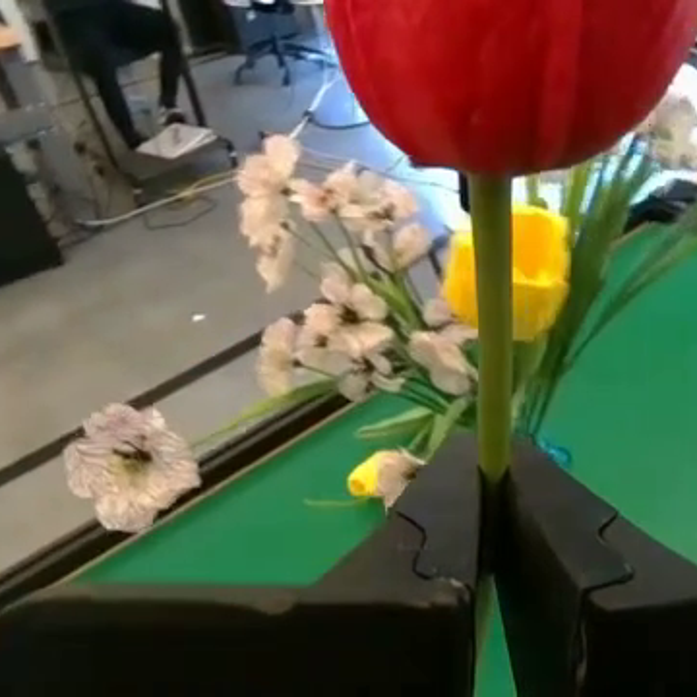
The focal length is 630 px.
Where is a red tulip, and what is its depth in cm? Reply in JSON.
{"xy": [514, 78], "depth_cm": 6.1}
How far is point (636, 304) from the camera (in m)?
0.660
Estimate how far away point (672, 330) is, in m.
0.624
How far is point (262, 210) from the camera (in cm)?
23.7
